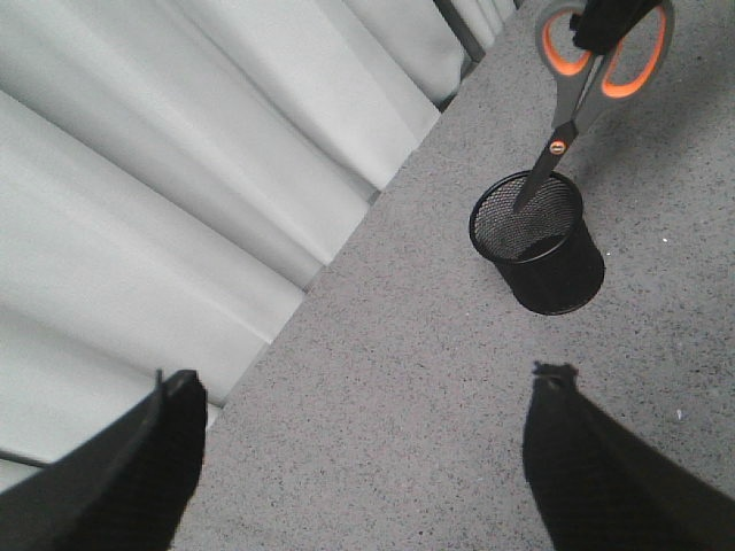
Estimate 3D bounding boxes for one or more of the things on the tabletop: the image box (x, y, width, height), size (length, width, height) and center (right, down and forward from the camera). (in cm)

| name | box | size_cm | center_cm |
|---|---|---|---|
| black mesh pen holder | [470, 171, 135, 144] | [8.6, 8.4, 9.4] | [14.6, -2.4, 47.8] |

